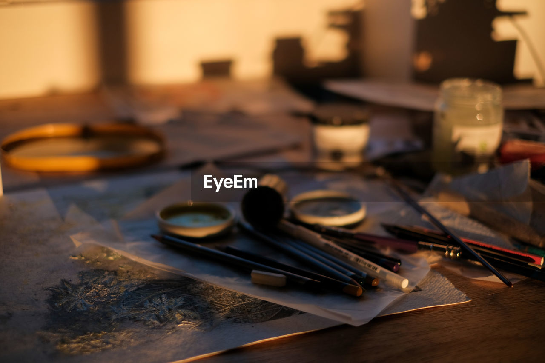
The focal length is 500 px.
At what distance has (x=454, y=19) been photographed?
108cm

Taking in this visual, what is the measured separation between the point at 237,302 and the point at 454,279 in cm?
22

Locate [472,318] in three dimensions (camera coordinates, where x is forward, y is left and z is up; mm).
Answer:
(439, -177, -121)

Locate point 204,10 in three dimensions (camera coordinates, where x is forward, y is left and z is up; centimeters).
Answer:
(131, 18, 45)

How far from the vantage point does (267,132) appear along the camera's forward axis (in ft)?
3.32

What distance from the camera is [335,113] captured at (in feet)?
2.74

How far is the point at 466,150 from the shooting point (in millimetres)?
707

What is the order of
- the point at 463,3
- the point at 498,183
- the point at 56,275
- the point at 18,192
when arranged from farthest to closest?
1. the point at 463,3
2. the point at 18,192
3. the point at 498,183
4. the point at 56,275

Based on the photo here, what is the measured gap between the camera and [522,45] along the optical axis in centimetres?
97

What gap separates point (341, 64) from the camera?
4.77 feet

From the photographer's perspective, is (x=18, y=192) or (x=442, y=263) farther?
(x=18, y=192)

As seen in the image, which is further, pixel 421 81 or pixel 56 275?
pixel 421 81

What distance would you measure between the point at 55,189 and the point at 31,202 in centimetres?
6

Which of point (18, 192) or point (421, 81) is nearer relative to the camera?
point (18, 192)

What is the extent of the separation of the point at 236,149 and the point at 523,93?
1.80ft

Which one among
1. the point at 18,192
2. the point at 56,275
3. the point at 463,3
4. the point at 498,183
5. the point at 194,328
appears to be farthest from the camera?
the point at 463,3

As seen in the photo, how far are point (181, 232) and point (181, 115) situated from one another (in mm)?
590

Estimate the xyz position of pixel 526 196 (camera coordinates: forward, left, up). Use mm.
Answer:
(570, -292, -17)

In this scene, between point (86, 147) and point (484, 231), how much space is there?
2.19ft

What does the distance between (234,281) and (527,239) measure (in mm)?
334

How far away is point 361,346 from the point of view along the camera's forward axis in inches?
15.9

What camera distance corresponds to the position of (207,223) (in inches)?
23.8

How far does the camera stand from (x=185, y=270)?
507 mm
